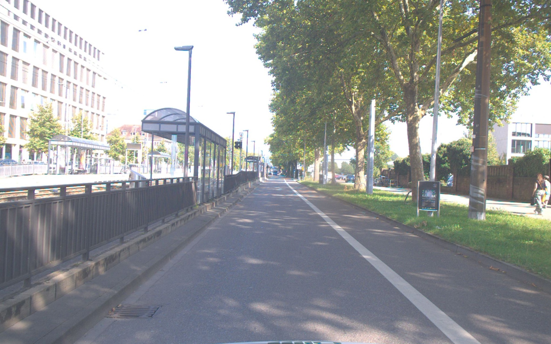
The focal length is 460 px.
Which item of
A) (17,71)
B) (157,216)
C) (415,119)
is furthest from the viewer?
(17,71)

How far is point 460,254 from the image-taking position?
350 inches

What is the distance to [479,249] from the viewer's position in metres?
8.64

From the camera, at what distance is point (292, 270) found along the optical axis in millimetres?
7223

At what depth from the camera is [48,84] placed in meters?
71.9

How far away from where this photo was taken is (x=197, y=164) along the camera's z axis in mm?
14597

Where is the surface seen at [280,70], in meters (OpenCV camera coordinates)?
(0.03, -4.47, 21.85)

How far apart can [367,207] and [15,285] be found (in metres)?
15.7

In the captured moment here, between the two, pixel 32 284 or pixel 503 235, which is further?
pixel 503 235

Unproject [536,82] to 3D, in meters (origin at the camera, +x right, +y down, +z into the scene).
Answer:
(14.14, -4.55, 25.54)

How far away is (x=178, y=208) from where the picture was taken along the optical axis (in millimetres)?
11595

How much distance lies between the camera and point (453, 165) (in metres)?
40.8

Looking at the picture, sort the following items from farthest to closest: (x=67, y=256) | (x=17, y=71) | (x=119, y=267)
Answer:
(x=17, y=71) > (x=119, y=267) > (x=67, y=256)

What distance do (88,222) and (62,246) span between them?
2.22 feet

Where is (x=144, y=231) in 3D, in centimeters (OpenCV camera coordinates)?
(-257, 112, 879)

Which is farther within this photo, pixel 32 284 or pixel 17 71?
pixel 17 71

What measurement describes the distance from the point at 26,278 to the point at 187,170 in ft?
30.4

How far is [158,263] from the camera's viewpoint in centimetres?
706

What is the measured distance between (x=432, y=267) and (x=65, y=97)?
81422 mm

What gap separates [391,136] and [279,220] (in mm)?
38188

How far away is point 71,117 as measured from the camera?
68448mm

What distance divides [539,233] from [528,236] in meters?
0.32
